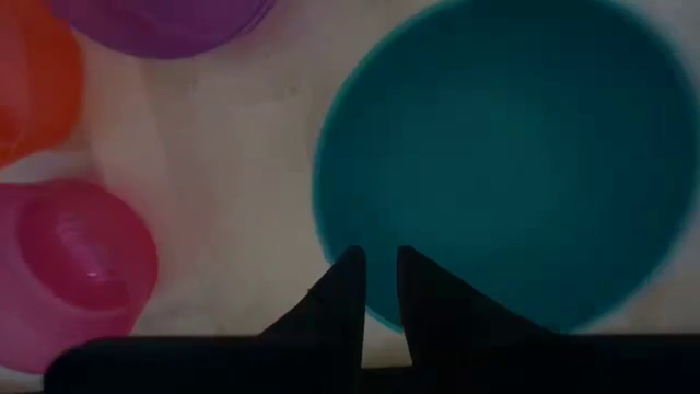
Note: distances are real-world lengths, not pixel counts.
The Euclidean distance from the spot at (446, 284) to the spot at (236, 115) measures seventeen centimetres.
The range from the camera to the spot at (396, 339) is twenty-six centimetres.
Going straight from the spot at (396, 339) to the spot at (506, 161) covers fifteen centimetres.
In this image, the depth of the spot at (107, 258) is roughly twenty-three centimetres.
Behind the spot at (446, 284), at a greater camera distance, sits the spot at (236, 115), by thirteen centimetres.
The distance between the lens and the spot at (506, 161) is twenty centimetres.
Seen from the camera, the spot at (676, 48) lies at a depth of twenty centimetres.
